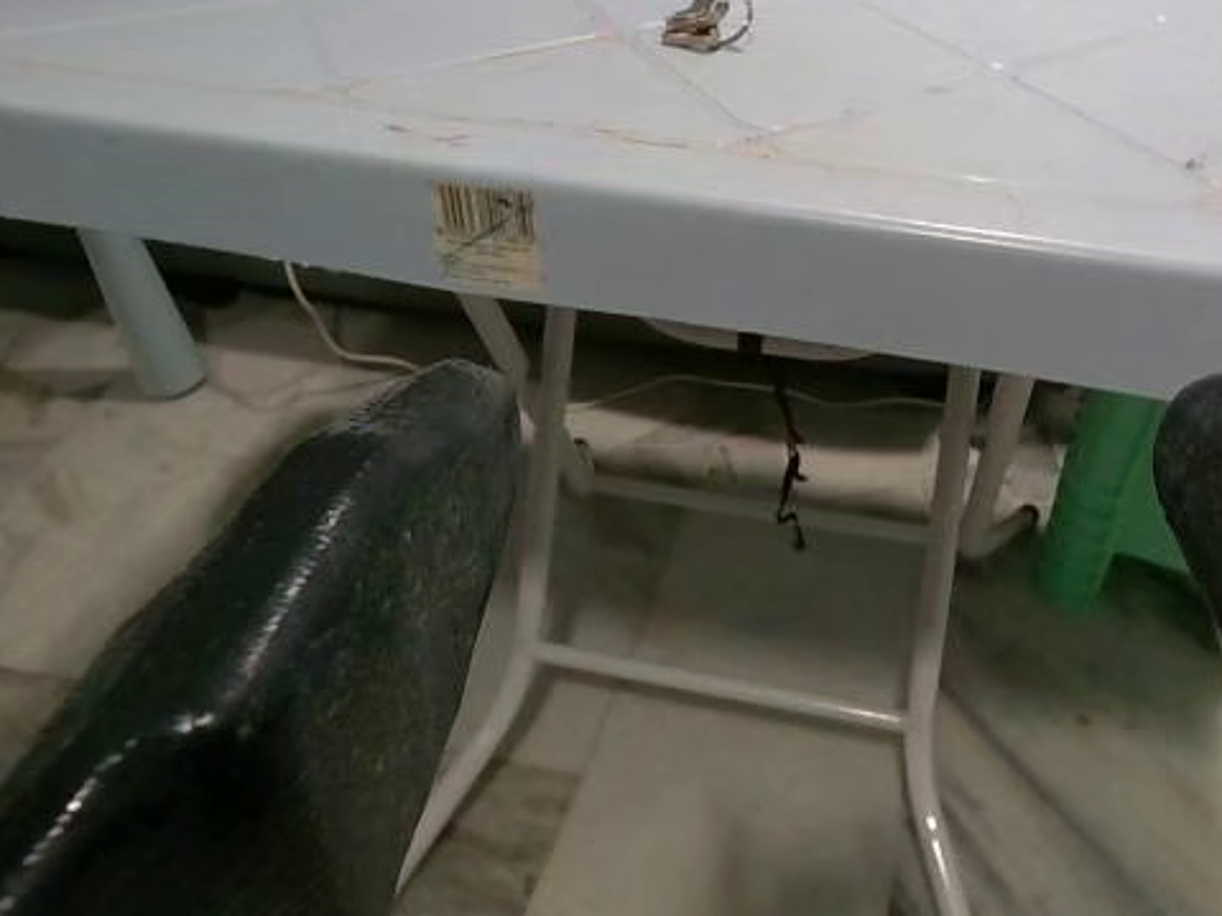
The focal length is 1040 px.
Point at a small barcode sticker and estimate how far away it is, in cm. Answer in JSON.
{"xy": [483, 220], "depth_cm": 29.5}
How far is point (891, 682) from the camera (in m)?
0.997
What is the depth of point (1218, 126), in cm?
33.9
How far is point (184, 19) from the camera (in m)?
0.412
